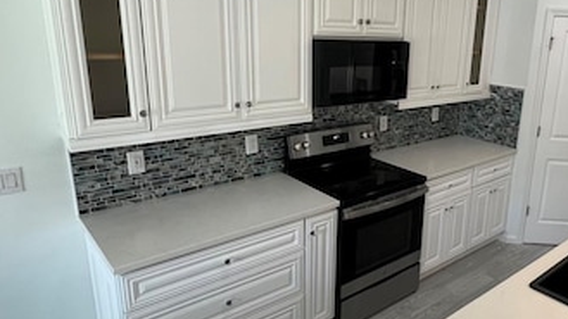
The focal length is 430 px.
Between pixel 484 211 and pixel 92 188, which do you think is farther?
pixel 484 211

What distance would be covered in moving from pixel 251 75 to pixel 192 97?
0.31 m

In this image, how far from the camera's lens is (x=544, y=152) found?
3.14 m

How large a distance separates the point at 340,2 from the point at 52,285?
6.73 feet

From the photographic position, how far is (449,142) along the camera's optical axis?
3535mm

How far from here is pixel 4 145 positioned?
2.17 metres

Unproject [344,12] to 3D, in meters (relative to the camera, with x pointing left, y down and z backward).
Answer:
(-0.37, -0.85, -2.45)

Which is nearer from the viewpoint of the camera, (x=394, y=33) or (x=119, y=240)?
(x=119, y=240)

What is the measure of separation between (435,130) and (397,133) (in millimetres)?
480

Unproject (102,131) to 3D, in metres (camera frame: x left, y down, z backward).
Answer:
(0.73, -0.12, -2.05)

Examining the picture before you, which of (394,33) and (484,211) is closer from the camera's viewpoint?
(394,33)

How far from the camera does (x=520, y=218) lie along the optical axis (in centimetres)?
336

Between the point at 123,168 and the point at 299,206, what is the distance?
88cm

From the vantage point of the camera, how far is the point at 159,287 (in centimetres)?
201

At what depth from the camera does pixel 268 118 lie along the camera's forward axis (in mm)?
2389

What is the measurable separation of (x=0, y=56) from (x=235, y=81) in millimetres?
920

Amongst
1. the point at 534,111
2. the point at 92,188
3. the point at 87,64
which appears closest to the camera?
the point at 87,64

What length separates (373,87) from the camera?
2.68 m

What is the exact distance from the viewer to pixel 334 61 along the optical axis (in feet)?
8.14

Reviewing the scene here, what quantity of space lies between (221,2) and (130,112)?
0.65 metres

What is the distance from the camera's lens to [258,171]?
2.73 m

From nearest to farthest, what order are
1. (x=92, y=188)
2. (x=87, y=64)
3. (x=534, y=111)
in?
(x=87, y=64) → (x=92, y=188) → (x=534, y=111)

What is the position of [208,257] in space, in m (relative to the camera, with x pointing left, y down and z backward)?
(0.30, 0.44, -2.07)
